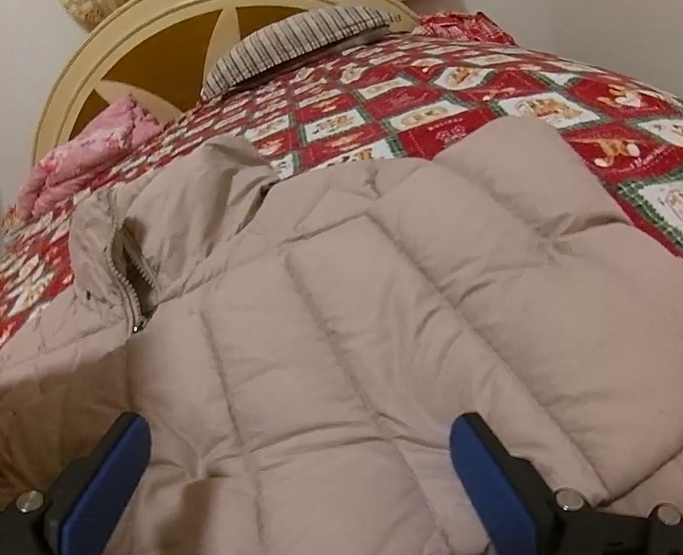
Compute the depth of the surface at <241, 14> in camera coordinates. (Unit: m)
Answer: 1.265 m
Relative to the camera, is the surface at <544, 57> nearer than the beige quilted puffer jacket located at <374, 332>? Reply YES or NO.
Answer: NO
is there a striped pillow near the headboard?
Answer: yes, there is
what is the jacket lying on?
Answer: a bed
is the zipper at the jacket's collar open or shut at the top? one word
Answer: open
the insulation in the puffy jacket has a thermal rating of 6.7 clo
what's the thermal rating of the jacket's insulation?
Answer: 6.7 clo
